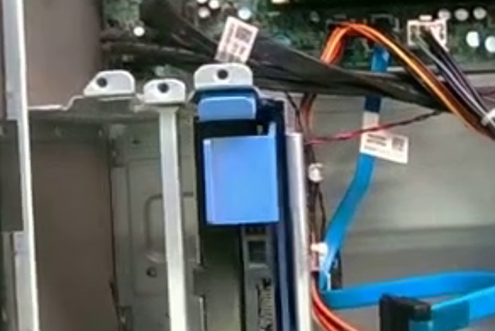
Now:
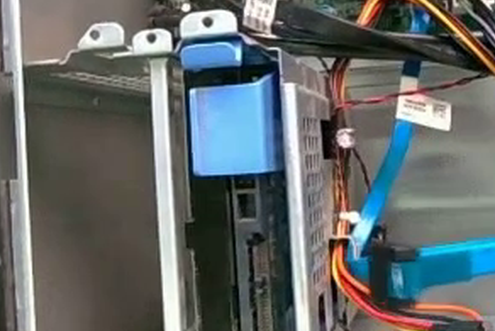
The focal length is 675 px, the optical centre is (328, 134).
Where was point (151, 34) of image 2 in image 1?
[163, 84]
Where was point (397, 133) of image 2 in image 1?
[360, 166]
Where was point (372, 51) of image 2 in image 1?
[338, 88]
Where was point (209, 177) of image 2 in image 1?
[222, 225]
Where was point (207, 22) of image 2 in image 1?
[222, 75]
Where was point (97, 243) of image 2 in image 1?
[61, 278]
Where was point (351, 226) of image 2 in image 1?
[319, 257]
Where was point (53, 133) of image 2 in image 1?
hidden
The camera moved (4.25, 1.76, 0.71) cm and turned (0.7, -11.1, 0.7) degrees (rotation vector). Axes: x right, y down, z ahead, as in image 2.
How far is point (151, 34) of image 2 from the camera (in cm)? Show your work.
In image 1: (163, 84)
Lens distortion: small
Corrected for the turn = (163, 84) rotated by (-0.7, 11.1, -0.7) degrees = (296, 95)
Parallax in x = 296 − 151 = 145 px
Pixels from centre = 296 − 328 = -32 px
Depth = (focal length × move right − pixels from centre × move ahead) ÷ parallax = (675 × 4.25 − (-32) × 0.71) ÷ 145 = (2868.75 − (-22.72)) ÷ 145 = 2891.47 ÷ 145 = 19.9 cm
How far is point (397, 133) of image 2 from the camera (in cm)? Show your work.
In image 1: (360, 166)
Lens distortion: small
Corrected for the turn = (360, 166) rotated by (-0.7, 11.1, -0.7) degrees = (494, 174)
Parallax in x = 494 − 397 = 97 px
Pixels from centre = 494 − 328 = 166 px
Depth = (focal length × move right − pixels from centre × move ahead) ÷ parallax = (675 × 4.25 − 166 × 0.71) ÷ 97 = (2868.75 − 117.86) ÷ 97 = 2750.89 ÷ 97 = 28.4 cm
